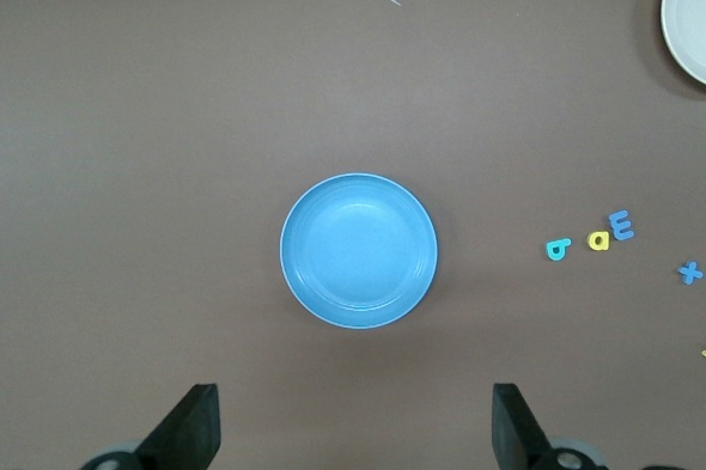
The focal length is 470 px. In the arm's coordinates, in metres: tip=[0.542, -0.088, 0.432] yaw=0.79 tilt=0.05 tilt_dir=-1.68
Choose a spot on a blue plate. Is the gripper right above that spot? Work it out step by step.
Blue plate: at (357, 252)
Where the gripper would land: (391, 227)
Offset right in the image: about -0.045 m
Offset up in the image: about -0.032 m
Image right, in the arm's axes = (cos(yaw), sin(yaw)) = (cos(0.79), sin(0.79)) = (0.704, 0.710)
Image up, in the arm's axes = (-sin(yaw), cos(yaw)) = (-0.710, 0.704)
Move = offset right * image right + offset up * image up = -0.045 * (0.704, 0.710) + (-0.032) * (-0.710, 0.704) = (-0.009, -0.054) m
Goal = tip + move = (0.542, -0.088) + (-0.009, -0.054) = (0.533, -0.142) m
Distance to move = sqrt((-0.009)^2 + (-0.054)^2) = 0.055 m
Lined up (within 0.02 m)? 0.055 >= 0.02, so no
